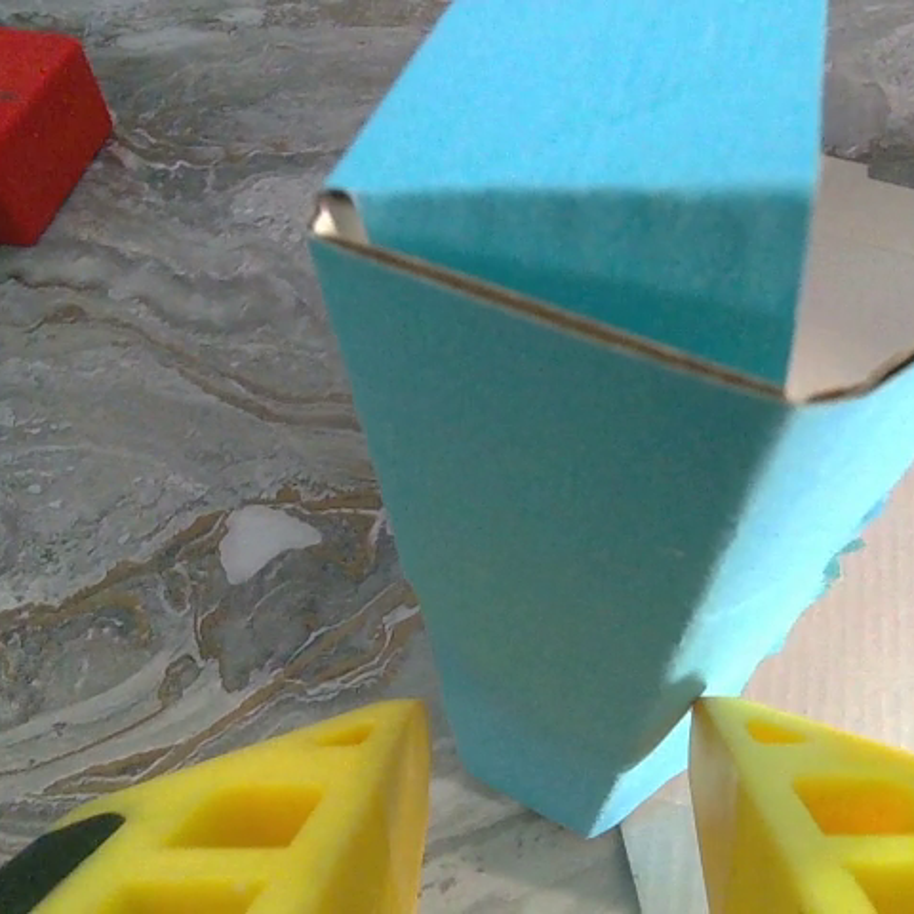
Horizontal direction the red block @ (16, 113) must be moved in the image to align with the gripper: right.
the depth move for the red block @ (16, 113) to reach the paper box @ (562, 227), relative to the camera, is closer
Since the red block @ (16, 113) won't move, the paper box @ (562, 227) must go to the left in the image to meet it.
